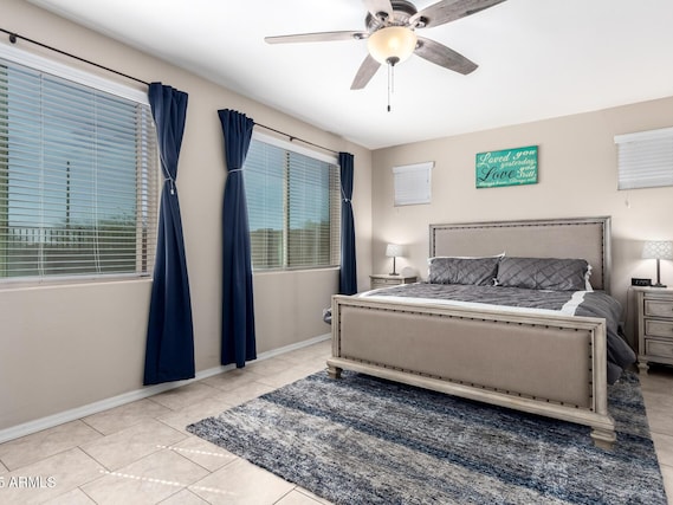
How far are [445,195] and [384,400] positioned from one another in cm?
299

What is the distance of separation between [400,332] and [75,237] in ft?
7.68

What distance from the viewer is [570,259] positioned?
3587 millimetres

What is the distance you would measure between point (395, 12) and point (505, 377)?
7.44ft

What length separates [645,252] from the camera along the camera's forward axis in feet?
10.7

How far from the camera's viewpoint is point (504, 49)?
2.60m

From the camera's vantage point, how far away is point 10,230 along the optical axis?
2234 mm

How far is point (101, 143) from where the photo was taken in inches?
103

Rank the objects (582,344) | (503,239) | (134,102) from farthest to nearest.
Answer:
(503,239)
(134,102)
(582,344)

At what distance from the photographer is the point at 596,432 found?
6.42ft

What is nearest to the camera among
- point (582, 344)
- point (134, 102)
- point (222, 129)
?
point (582, 344)

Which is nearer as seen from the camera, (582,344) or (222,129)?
(582,344)

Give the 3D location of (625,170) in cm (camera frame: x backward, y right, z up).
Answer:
(-358, 294, 83)

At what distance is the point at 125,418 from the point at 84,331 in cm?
63

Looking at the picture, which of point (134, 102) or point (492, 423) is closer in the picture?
point (492, 423)

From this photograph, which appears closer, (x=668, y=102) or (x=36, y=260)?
(x=36, y=260)

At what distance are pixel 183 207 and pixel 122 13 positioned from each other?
133 cm

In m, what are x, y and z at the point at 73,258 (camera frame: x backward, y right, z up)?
(-2.49, -1.74, -0.04)

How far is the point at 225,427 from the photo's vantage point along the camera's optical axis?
7.44ft

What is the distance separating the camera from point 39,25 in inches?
91.6

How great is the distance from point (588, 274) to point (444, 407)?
86.3 inches

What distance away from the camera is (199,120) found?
10.4 ft

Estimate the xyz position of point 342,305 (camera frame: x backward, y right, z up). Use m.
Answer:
(-3.05, 0.06, -0.45)
